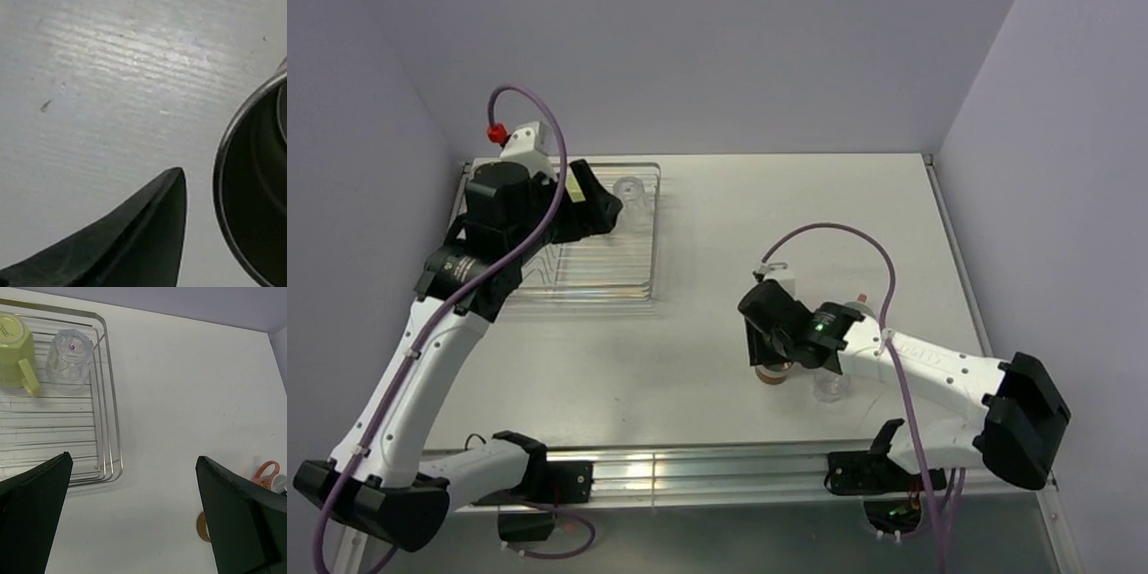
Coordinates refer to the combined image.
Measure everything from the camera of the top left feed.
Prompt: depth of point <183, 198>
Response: 155 millimeters

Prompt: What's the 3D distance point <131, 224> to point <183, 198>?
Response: 48 millimeters

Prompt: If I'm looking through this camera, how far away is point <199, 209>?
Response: 250 millimeters

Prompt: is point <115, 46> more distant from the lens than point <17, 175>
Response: nope

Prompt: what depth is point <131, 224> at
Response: 109 millimeters

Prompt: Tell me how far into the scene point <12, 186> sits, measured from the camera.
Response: 276 millimeters

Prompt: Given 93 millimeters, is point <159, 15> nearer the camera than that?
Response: nope

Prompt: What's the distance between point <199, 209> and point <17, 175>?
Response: 84 millimeters

